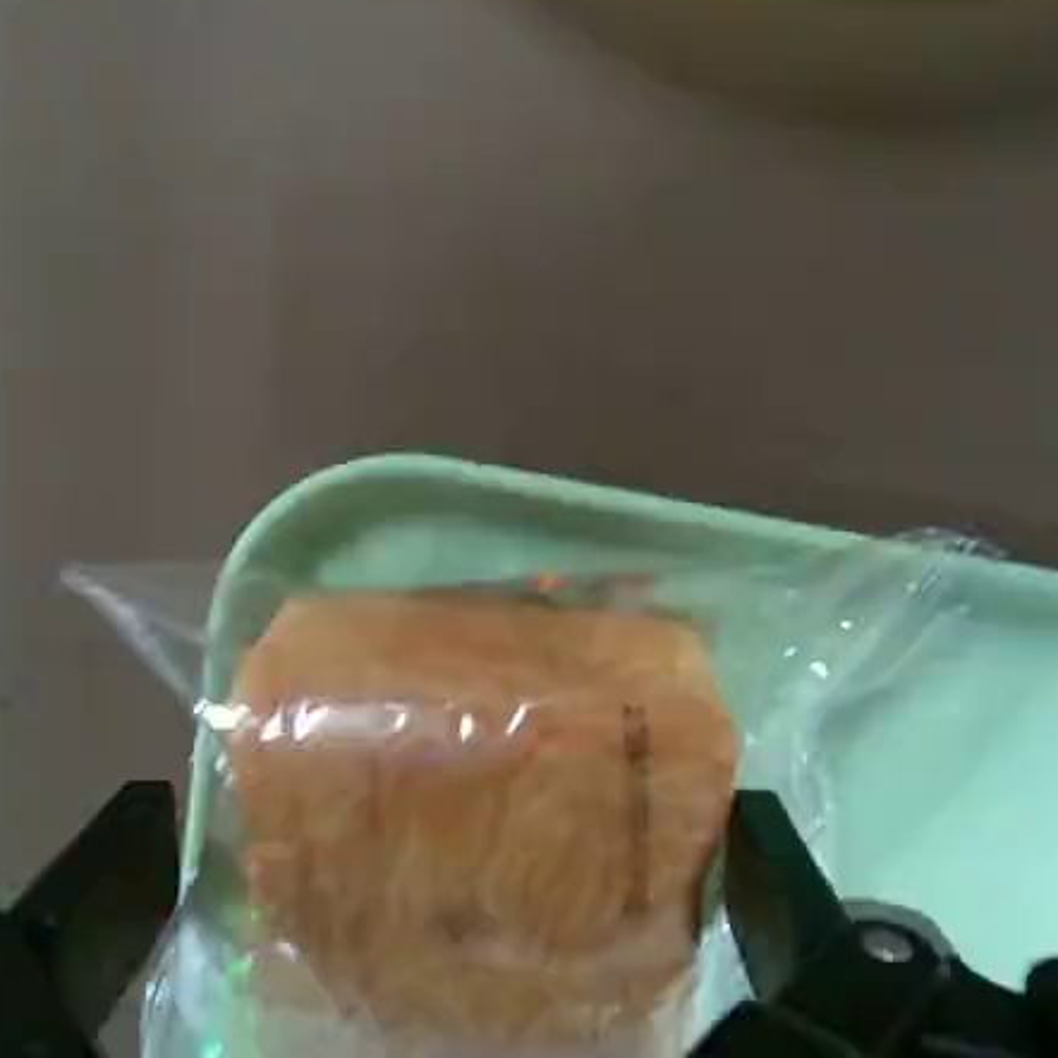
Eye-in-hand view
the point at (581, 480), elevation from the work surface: 0.0 centimeters
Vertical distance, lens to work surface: 16.1 centimeters
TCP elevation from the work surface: 1.8 centimeters
